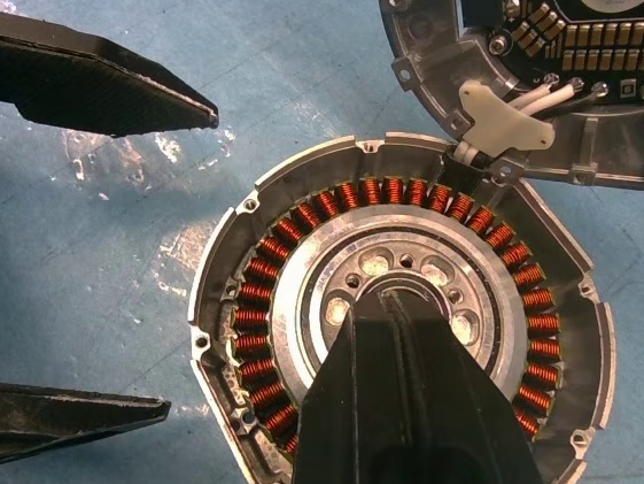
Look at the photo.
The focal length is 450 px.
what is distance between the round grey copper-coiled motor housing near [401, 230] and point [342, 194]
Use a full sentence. As the crow flies, the round grey copper-coiled motor housing near [401, 230] to point [342, 194] is 1.8 centimeters.
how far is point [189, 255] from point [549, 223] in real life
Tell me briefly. Going straight from point [549, 223] to point [189, 255] covers 10.4 centimeters.
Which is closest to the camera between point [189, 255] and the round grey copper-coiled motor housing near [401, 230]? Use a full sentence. In the depth comparison of point [189, 255] and the round grey copper-coiled motor housing near [401, 230], the closer one is the round grey copper-coiled motor housing near [401, 230].
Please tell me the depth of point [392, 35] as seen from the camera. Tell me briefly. The distance from the camera to point [392, 35] is 10.7 centimeters.
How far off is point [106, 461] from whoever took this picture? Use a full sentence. From where the picture was taken, point [106, 461] is about 12.0 centimeters away.
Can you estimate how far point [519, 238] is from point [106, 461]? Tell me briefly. From point [106, 461] to point [519, 238] it is 12.7 centimeters.
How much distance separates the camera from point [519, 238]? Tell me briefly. The camera sees point [519, 238] at a depth of 12.2 centimeters.
